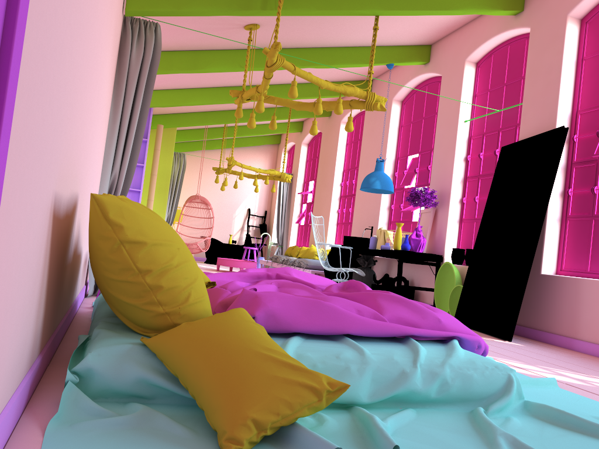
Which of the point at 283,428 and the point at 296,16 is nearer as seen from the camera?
the point at 283,428

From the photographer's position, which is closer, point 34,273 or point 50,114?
point 50,114

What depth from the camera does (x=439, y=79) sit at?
8.23 metres

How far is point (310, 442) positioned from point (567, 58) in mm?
5537

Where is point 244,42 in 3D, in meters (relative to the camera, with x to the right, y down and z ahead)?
(-0.73, -2.52, 6.94)

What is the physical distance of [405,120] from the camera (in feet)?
30.0

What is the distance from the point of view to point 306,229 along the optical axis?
1333cm

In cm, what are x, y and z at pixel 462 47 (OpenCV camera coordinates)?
(233, -261, 739)

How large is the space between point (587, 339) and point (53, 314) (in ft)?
15.2

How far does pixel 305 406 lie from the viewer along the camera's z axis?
1.71m

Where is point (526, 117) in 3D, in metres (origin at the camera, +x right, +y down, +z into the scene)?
(2.63, -1.31, 6.02)

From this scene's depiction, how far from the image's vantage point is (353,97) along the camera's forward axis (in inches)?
431

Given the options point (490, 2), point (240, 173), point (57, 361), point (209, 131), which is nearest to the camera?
point (57, 361)

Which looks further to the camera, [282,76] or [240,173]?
[240,173]

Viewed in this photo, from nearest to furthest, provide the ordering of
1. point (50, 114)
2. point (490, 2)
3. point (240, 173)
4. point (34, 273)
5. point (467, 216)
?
point (50, 114), point (34, 273), point (490, 2), point (467, 216), point (240, 173)

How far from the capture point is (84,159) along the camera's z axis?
2905 millimetres

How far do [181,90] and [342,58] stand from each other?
294 cm

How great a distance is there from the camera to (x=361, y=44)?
7694mm

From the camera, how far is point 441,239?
7284mm

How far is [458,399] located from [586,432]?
1.75 ft

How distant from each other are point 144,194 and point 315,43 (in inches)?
233

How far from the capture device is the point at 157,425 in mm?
1719

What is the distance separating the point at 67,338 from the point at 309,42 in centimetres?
568
